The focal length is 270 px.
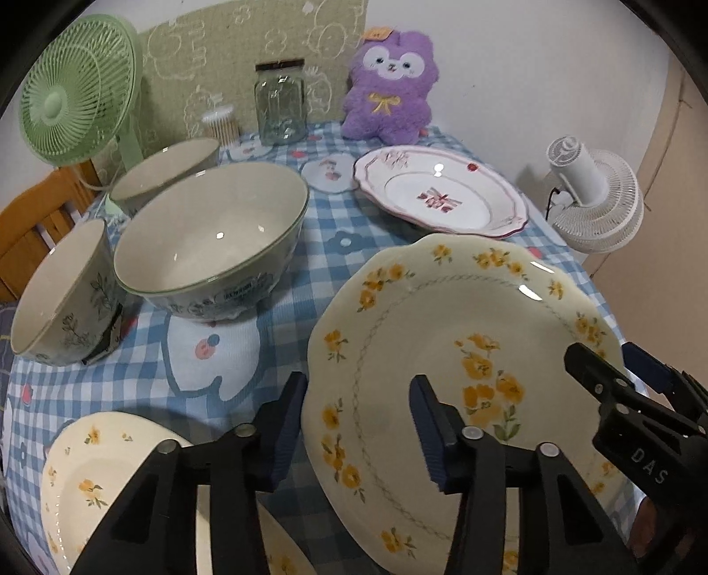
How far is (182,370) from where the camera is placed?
0.478 feet

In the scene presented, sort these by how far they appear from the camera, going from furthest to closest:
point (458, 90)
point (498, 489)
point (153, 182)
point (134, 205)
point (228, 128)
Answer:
1. point (458, 90)
2. point (228, 128)
3. point (153, 182)
4. point (134, 205)
5. point (498, 489)

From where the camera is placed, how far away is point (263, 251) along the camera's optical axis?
111 mm

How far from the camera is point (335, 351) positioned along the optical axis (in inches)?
5.10

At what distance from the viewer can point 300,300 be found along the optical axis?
0.597ft

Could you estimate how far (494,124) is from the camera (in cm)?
44.7

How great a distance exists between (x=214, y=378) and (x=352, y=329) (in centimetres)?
9.0

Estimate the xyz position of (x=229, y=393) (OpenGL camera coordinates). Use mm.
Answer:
(-74, -49, -141)

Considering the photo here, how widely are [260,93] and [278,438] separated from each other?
40.9cm

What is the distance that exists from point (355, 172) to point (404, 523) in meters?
0.262

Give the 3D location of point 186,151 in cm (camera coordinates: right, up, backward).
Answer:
(-19.0, 17.6, -22.1)

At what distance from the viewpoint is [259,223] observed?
6.85 inches

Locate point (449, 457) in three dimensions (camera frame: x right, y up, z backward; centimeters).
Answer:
(2.7, -4.4, -6.9)

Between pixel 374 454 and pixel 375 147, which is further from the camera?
pixel 375 147

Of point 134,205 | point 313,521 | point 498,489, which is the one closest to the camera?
point 498,489

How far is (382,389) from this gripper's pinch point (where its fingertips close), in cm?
1.6

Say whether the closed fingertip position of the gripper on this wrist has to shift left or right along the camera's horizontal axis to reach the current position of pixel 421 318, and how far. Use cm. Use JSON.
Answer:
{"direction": "right", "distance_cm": 4.0}

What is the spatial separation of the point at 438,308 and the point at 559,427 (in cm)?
11.4

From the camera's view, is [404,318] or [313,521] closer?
[313,521]

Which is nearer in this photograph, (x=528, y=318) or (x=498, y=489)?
(x=498, y=489)

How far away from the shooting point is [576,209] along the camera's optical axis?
17.47 inches

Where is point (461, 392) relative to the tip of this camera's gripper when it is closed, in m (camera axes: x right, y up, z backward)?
(0.060, -0.013, -0.012)

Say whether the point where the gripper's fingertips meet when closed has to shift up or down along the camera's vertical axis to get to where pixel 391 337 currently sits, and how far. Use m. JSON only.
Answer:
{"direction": "up", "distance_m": 0.019}

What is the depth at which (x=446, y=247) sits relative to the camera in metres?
0.173

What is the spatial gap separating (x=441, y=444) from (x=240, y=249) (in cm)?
17.1

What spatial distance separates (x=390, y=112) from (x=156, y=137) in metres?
0.420

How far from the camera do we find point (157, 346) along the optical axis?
0.505 feet
